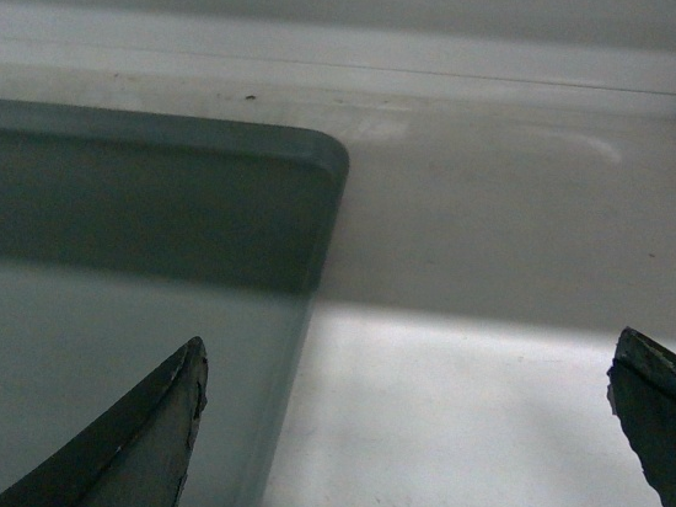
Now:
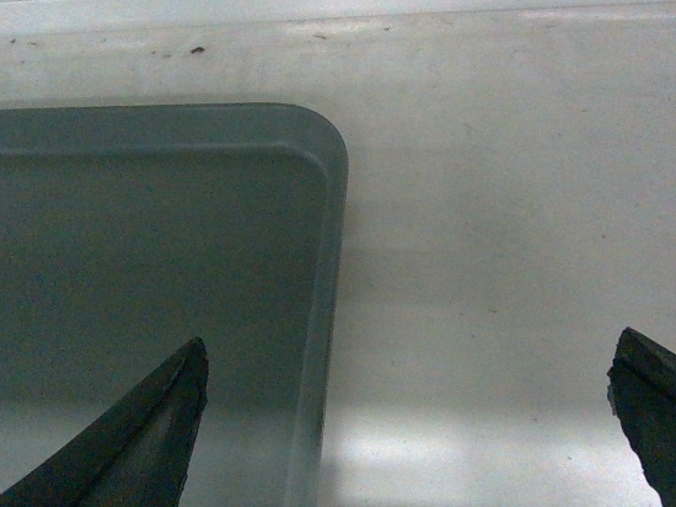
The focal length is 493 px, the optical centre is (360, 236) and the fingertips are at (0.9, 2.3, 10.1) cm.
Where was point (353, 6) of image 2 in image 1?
[365, 85]
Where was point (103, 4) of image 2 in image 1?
[187, 60]
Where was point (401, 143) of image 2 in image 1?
[385, 167]
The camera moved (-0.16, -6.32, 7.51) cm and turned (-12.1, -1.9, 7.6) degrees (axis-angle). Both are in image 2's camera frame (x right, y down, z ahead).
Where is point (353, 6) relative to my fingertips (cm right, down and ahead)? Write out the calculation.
In image 1: (365, 85)
Lens distortion: small
Without the rotation = (365, 85) rotated by (12.1, 1.9, -7.6) degrees = (353, -39)
Disparity in y = -39 - 6 = -45 px
Pixels from centre = -39 - 236 = -275 px
Depth = (focal length * move down - pixels from centre * move ahead) / disparity = (493 * (-6.32) - (-275) * 7.51) / (-45) = (-3115.76 - (-2065.25)) / (-45) = -1050.51 / (-45) = 23.3 cm
Right of the camera = (x - centre x) * depth / focal length = (353 - 360) * 23.3 / 493 = -0.3 cm
Down from the camera = (y - centre y) * depth / focal length = (6 - 236) * 23.3 / 493 = -10.9 cm
From the fingertips = (right, down, depth) - fingertips = (-0.3, -10.9, 23.3) - (0.9, 2.3, 10.1) = (-1.2, -13.2, 13.2) cm
Would closing now pinch that exact spot? no
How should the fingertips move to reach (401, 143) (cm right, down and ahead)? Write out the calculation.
In image 1: (385, 167)
Lens distortion: small
Without the rotation = (385, 167) rotated by (12.1, 1.9, -7.6) degrees = (386, 52)
Disparity in y = 52 - 143 = -91 px
Pixels from centre = 52 - 236 = -184 px
Depth = (focal length * move down - pixels from centre * move ahead) / disparity = (493 * (-6.32) - (-184) * 7.51) / (-91) = (-3115.76 - (-1381.84)) / (-91) = -1733.92 / (-91) = 19.1 cm
Right of the camera = (x - centre x) * depth / focal length = (401 - 360) * 19.1 / 493 = 1.6 cm
Down from the camera = (y - centre y) * depth / focal length = (143 - 236) * 19.1 / 493 = -3.6 cm
From the fingertips = (right, down, depth) - fingertips = (1.6, -3.6, 19.1) - (0.9, 2.3, 10.1) = (0.7, -5.9, 9.0) cm
Would closing now pinch that exact spot? no
